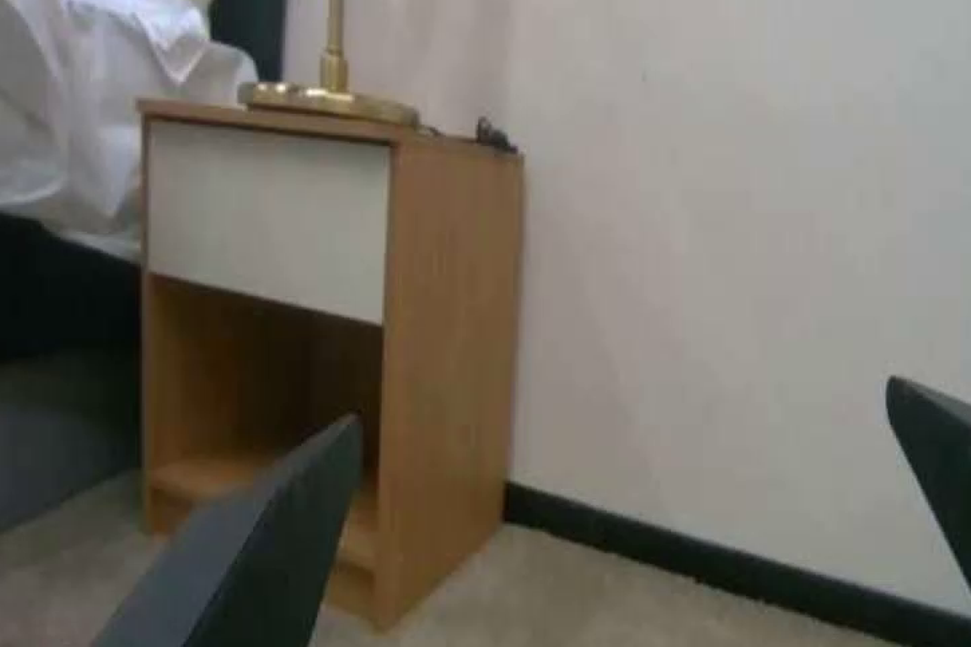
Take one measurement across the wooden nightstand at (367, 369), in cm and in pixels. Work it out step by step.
Real size ~ 49.4 cm
Opposite edges: (144, 358), (512, 377)
Size in the image = sqrt((512 - 144)**2 + (377 - 358)**2) = 368 px
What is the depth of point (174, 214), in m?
0.81
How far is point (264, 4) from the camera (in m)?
1.10
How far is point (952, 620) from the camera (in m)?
0.84
